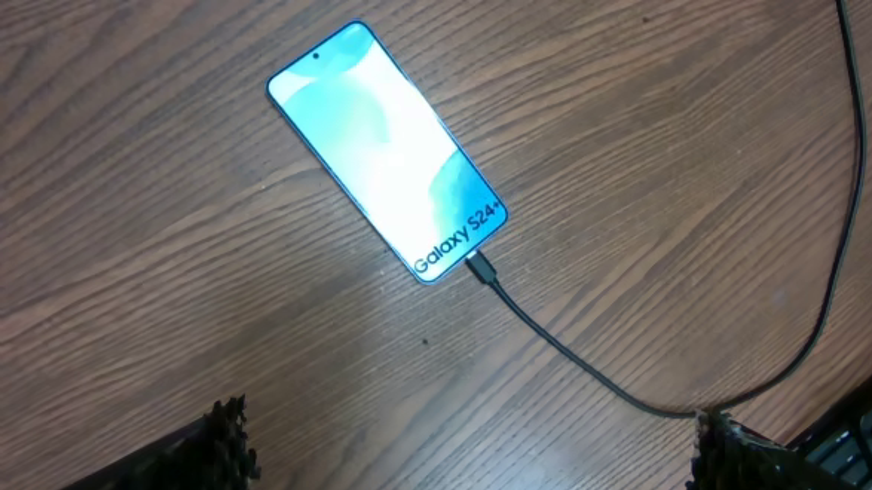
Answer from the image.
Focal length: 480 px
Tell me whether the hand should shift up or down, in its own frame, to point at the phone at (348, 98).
Up.

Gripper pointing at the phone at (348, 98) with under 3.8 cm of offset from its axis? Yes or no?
no

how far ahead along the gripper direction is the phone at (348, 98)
9.5 in.

